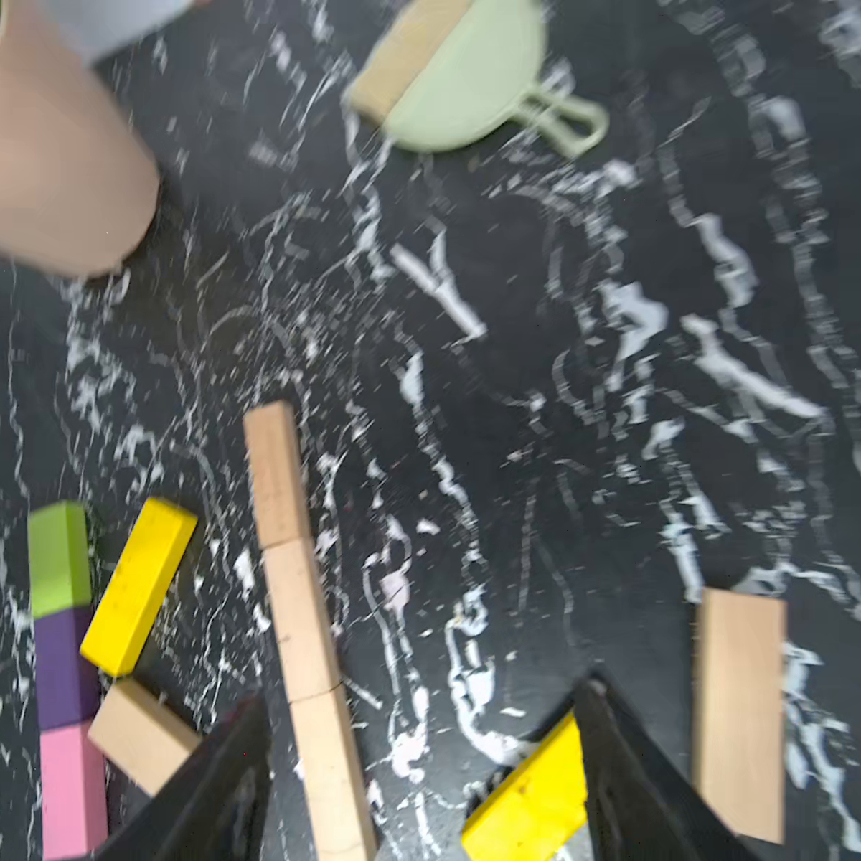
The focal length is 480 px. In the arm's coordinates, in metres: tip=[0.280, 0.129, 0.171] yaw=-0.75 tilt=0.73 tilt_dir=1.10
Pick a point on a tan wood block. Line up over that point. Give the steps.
Tan wood block: pixel (738, 686)
Going straight down, the gripper lands at: (508, 620)
Error right in the image ~ 0.099 m
Error up in the image ~ -0.021 m
Image right, in the arm's axes = (cos(yaw), sin(yaw)) = (cos(-0.75), sin(-0.75)) = (0.732, -0.682)
Image up, in the arm's axes = (-sin(yaw), cos(yaw)) = (0.682, 0.732)
Move = error right * image right + error up * image up = 0.099 * (0.732, -0.682) + (-0.021) * (0.682, 0.732) = (0.058, -0.083) m
New position = tip + move = (0.280, 0.129) + (0.058, -0.083) = (0.338, 0.046) m
Distance to move = sqrt(0.058**2 + (-0.083)**2) = 0.101 m
Lined up already (within 0.02 m)? 0.101 >= 0.02, so no
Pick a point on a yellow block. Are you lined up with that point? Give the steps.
Yellow block: pixel (126, 614)
Going straight down, the gripper lands at: (508, 620)
Error right in the image ~ -0.218 m
Error up in the image ~ -0.002 m
Image right, in the arm's axes = (cos(yaw), sin(yaw)) = (cos(-0.75), sin(-0.75)) = (0.732, -0.682)
Image up, in the arm's axes = (-sin(yaw), cos(yaw)) = (0.682, 0.732)
Move = error right * image right + error up * image up = -0.218 * (0.732, -0.682) + (-0.002) * (0.682, 0.732) = (-0.161, 0.147) m
New position = tip + move = (0.280, 0.129) + (-0.161, 0.147) = (0.119, 0.276) m
Distance to move = sqrt((-0.161)**2 + 0.147**2) = 0.218 m
Lined up (within 0.02 m)? 0.218 >= 0.02, so no
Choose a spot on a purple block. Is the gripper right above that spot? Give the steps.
Purple block: pixel (69, 679)
Going straight down, the gripper lands at: (508, 620)
Error right in the image ~ -0.252 m
Error up in the image ~ -0.038 m
Image right, in the arm's axes = (cos(yaw), sin(yaw)) = (cos(-0.75), sin(-0.75)) = (0.732, -0.682)
Image up, in the arm's axes = (-sin(yaw), cos(yaw)) = (0.682, 0.732)
Move = error right * image right + error up * image up = -0.252 * (0.732, -0.682) + (-0.038) * (0.682, 0.732) = (-0.210, 0.144) m
New position = tip + move = (0.280, 0.129) + (-0.210, 0.144) = (0.070, 0.273) m
Distance to move = sqrt((-0.210)**2 + 0.144**2) = 0.255 m
Lined up (within 0.02 m)? 0.255 >= 0.02, so no
